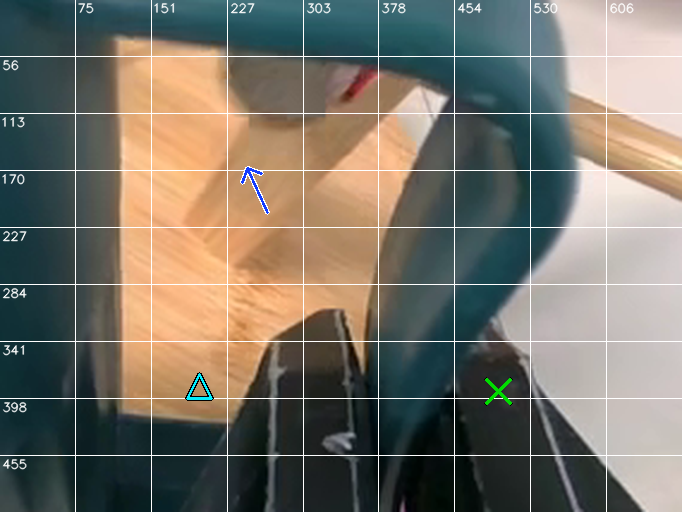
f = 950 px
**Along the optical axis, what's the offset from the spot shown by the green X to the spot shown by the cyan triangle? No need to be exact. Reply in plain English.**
6 inches behind.

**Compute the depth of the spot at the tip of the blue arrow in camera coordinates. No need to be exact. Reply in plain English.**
8 inches from the camera.

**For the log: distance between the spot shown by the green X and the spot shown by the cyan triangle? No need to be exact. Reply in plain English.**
Around 7 inches, point to point.

